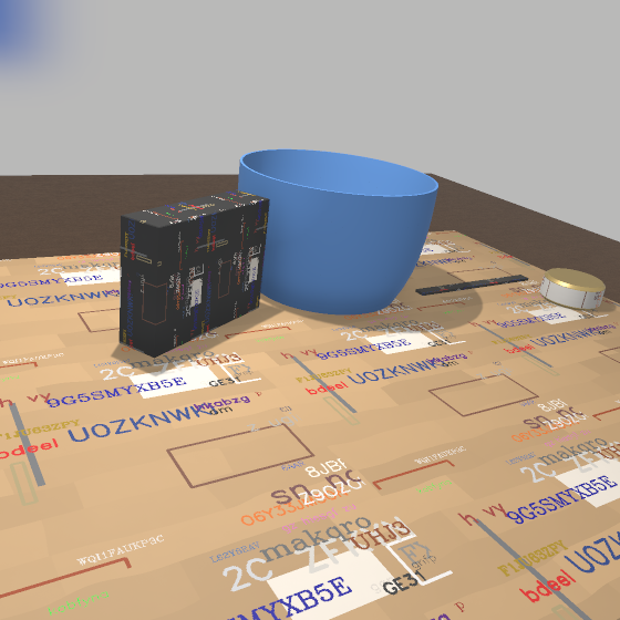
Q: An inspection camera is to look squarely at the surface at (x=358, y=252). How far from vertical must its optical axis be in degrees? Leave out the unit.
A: 84
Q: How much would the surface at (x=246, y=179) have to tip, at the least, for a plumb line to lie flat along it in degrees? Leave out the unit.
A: 0
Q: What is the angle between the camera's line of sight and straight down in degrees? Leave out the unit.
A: 67
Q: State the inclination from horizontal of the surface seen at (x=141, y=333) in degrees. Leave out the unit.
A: 90
